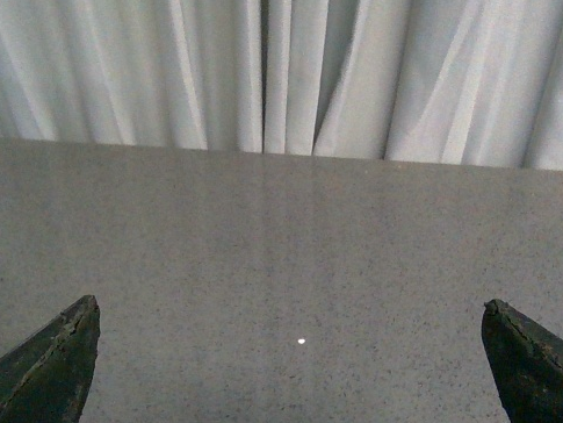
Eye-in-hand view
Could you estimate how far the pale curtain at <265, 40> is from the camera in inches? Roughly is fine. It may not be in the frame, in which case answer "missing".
23 inches or so.
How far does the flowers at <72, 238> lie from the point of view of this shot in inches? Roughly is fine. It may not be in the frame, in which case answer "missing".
missing
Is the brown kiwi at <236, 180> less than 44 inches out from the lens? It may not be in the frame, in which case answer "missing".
missing
